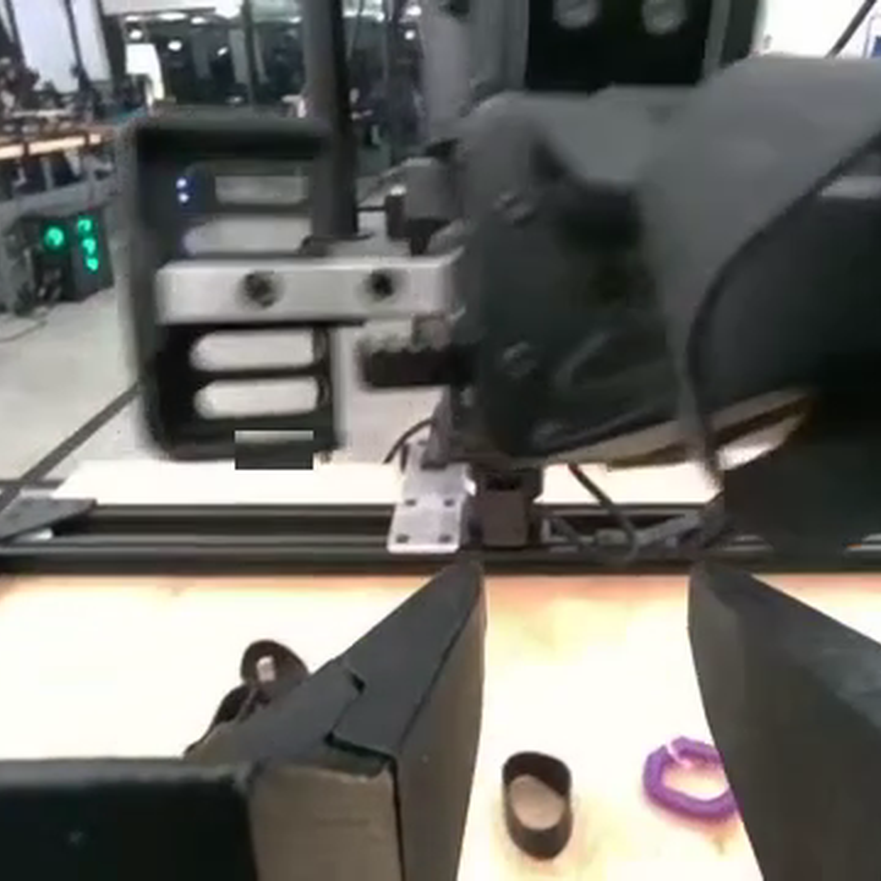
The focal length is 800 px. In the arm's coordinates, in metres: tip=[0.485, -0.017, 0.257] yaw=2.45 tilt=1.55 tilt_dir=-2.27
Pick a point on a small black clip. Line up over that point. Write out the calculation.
Small black clip: pixel (534, 796)
Spot straight below the gripper: below the picture
Gap right in the picture ≈ -0.003 m
Gap up in the picture ≈ 0.204 m
Picture right, in the arm's axes = (cos(yaw), sin(yaw)) = (cos(2.45), sin(2.45)) = (-0.770, 0.638)
Picture up, in the arm's axes = (-sin(yaw), cos(yaw)) = (-0.638, -0.770)
Move = gap right × picture right + gap up × picture up = -0.003 × (-0.770, 0.638) + 0.204 × (-0.638, -0.770) = (-0.128, -0.159) m
Target = tip + move = (0.485, -0.017) + (-0.128, -0.159) = (0.357, -0.176) m
Length of the move = √((-0.128)² + (-0.159)²) = 0.204 m
Lined up to begin with (within 0.02 m)? 0.204 ≥ 0.02, so no
